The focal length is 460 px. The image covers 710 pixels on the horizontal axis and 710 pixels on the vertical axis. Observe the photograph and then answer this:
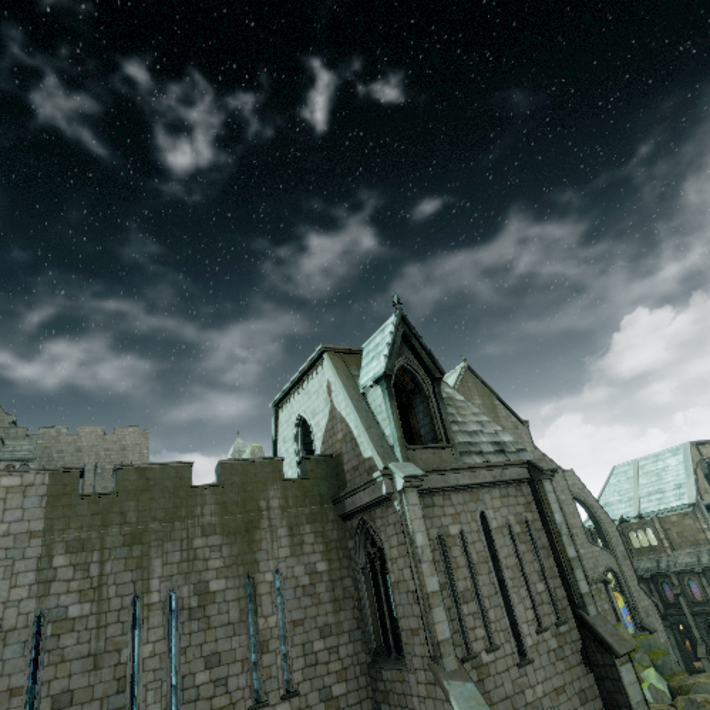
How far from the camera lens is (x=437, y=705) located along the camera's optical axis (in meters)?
12.1

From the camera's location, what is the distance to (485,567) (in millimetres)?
15069

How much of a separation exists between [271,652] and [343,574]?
3.36 m

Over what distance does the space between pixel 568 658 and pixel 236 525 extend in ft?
39.4

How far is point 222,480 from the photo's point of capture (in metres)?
15.8

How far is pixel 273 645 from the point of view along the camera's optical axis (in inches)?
557

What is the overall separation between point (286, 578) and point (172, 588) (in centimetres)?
355

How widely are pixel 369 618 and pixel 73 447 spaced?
136 ft

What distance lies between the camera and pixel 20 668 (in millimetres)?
11420

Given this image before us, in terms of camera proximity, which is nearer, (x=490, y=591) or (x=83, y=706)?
(x=83, y=706)

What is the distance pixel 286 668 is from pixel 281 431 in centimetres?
1093

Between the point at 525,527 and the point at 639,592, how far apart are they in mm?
33650

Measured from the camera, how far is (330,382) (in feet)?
61.8

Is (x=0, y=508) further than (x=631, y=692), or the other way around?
(x=631, y=692)

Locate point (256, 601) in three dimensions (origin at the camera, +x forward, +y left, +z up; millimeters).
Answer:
(14508, 3097, -7905)

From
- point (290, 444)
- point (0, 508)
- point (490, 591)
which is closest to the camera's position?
point (0, 508)

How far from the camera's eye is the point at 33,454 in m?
41.9

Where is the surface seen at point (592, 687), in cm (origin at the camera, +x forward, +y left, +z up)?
(1477, -797, -1121)

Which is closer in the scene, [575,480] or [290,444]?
[290,444]

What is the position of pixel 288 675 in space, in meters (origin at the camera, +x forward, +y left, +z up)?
(14.04, 2.04, -9.98)

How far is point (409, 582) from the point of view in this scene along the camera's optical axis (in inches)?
533

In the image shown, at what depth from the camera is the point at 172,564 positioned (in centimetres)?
1395

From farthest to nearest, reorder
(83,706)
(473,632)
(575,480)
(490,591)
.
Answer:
1. (575,480)
2. (490,591)
3. (473,632)
4. (83,706)
